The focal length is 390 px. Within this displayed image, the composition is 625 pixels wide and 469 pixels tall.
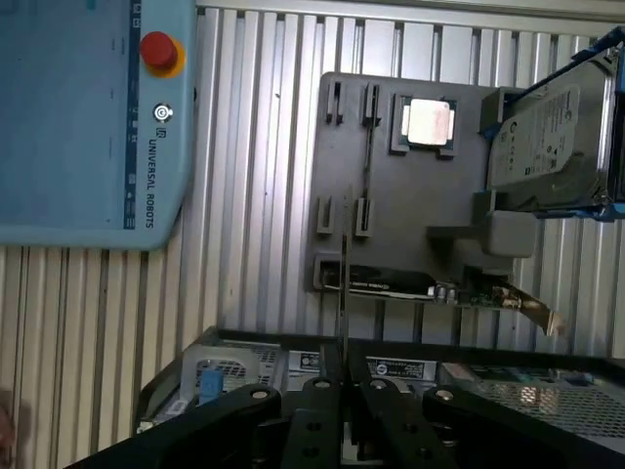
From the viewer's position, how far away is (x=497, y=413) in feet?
0.298

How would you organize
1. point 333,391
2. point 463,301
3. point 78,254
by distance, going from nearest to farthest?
point 333,391, point 463,301, point 78,254

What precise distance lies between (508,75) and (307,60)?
0.206 m

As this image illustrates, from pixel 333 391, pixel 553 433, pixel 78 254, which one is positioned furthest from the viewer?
pixel 78 254

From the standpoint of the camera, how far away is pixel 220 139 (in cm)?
38.6

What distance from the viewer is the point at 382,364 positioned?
37.0 centimetres

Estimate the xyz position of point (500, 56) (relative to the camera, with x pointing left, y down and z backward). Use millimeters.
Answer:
(-193, -187, -389)

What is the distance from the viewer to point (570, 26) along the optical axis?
388 mm

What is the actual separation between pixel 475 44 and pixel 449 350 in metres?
0.311

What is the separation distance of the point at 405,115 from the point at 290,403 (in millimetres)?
323

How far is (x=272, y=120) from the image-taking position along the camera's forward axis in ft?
1.276

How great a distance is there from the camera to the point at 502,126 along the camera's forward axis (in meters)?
0.354

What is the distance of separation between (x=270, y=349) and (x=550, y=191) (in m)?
0.271

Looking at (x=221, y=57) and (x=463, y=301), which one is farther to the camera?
(x=221, y=57)

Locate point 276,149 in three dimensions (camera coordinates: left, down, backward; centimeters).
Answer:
(3.5, -9.0, -38.8)

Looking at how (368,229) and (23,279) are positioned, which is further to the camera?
(23,279)

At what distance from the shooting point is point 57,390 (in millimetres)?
382

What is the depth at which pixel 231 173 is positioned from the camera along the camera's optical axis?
1.272 ft

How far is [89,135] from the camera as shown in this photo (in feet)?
1.140

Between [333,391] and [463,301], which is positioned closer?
[333,391]

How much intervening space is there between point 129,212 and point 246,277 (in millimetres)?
125

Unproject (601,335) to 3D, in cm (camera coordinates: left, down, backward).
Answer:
(-30.0, 10.0, -39.3)

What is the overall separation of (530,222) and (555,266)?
0.191 meters
